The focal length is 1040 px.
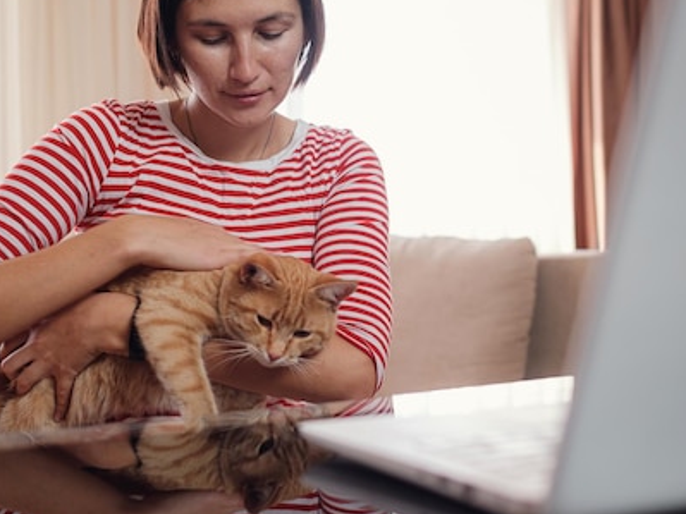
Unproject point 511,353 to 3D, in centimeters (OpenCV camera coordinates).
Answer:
(38, 22, 235)

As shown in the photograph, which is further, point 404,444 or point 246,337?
point 246,337

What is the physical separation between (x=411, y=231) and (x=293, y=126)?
1.87 m

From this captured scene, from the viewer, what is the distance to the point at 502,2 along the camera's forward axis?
369cm

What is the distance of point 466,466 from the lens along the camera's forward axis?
1.66ft

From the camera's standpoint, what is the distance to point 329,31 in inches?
128

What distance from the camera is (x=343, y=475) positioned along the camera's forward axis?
0.59m

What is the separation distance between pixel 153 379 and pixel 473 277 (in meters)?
1.28

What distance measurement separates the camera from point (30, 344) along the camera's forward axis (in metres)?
1.17

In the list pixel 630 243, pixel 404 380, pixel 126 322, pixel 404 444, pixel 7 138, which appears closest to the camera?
pixel 630 243

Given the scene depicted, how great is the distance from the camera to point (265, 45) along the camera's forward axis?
1.37 m

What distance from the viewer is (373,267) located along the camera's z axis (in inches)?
56.6

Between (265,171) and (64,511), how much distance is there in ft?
3.22

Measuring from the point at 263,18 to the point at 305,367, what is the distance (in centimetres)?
46

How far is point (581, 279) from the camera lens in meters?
2.44

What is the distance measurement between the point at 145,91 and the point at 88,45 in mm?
195

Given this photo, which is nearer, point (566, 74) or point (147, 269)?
point (147, 269)

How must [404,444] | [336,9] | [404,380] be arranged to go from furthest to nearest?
[336,9], [404,380], [404,444]

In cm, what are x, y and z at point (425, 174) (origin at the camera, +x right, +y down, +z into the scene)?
(28, -28, 346)

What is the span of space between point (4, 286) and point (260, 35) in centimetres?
48

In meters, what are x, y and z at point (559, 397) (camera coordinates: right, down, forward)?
(0.20, 0.13, 0.98)

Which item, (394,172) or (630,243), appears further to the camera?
(394,172)

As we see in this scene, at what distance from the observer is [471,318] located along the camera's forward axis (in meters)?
2.34
